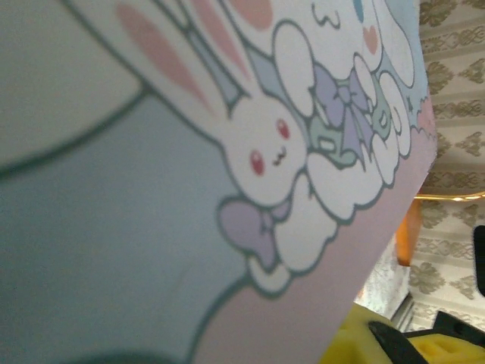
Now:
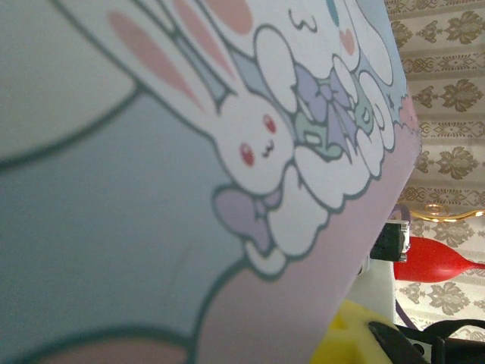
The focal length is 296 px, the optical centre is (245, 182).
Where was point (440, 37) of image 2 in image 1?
out of view
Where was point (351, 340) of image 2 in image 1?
on the gripper
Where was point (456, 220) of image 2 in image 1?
out of view
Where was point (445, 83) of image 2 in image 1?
out of view
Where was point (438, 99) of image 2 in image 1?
out of view
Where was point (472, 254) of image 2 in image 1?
out of view
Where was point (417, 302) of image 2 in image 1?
out of view
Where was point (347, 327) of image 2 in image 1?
on the gripper
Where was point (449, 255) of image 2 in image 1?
out of view
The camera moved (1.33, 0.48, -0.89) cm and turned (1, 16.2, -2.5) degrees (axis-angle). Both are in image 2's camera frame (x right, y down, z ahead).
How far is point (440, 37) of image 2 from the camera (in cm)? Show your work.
Match in image 1: out of view, so can't triangulate
Depth by eye ≈ 62.8 cm
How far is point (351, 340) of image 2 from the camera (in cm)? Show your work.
Match in image 1: it moves with the camera, so can't triangulate
Depth by eye ≈ 5.8 cm
